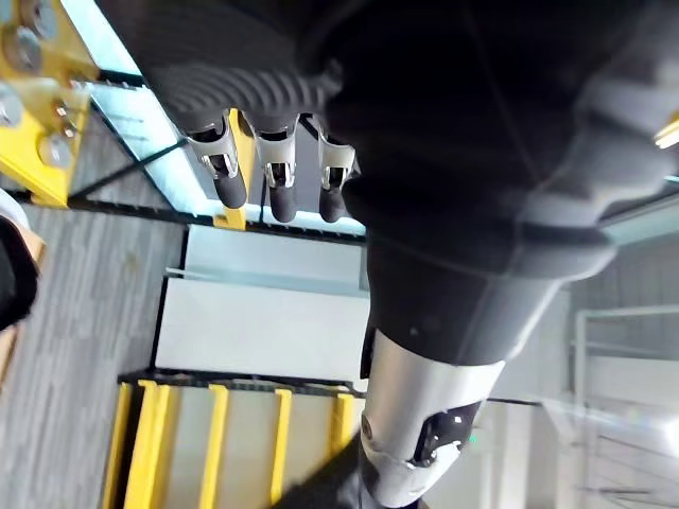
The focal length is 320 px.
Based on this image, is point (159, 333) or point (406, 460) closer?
point (406, 460)

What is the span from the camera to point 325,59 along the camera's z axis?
61 mm

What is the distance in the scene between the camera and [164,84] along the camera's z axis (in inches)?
3.13

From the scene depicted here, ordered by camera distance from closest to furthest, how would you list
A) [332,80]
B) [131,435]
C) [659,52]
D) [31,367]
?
[659,52] < [332,80] < [31,367] < [131,435]

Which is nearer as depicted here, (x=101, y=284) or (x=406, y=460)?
(x=406, y=460)

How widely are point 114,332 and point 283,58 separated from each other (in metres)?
1.876

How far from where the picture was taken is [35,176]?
0.727 m

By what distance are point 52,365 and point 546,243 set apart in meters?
1.570

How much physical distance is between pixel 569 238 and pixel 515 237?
11mm

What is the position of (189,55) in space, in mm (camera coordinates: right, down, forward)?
(-34, -45, 69)

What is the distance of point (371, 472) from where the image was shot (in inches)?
5.07

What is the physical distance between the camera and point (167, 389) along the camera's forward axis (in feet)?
5.659

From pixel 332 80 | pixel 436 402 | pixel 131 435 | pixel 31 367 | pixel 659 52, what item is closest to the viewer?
pixel 659 52

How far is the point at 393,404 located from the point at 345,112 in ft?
0.270

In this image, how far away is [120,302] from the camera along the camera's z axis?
5.122ft

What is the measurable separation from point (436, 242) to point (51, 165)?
103.7 centimetres

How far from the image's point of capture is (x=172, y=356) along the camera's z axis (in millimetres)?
2062

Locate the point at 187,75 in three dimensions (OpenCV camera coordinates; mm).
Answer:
(-38, -45, 76)

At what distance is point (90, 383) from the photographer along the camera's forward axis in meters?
1.398

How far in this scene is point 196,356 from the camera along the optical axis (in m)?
2.091

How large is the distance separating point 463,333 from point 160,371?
235.9cm

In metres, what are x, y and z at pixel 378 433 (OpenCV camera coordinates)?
(0.011, 0.057, 0.109)

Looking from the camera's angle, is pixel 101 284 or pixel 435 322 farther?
pixel 101 284
